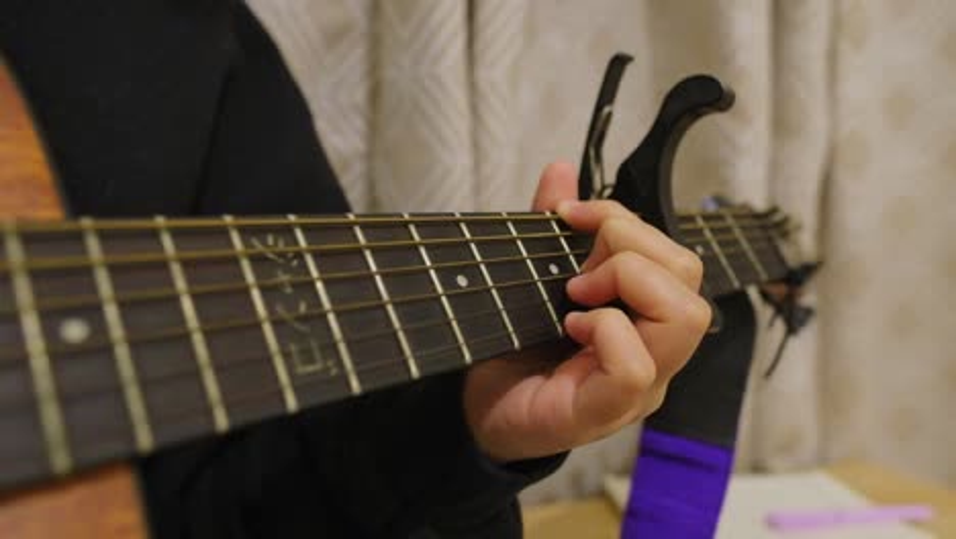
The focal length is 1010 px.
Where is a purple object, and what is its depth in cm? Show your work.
Pixel: (846, 517)
Endpoints: (767, 521), (932, 511)
Span in the image = √((932 − 767)² + (521 − 511)²) = 165 px
Actual span ≈ 13.0 cm
Depth = focal length × actual span / span in the image = 1010 × 13.0 / 165 = 79.6 cm
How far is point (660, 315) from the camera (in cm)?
49.5
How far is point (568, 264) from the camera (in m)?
0.541
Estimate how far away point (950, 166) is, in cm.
91.8
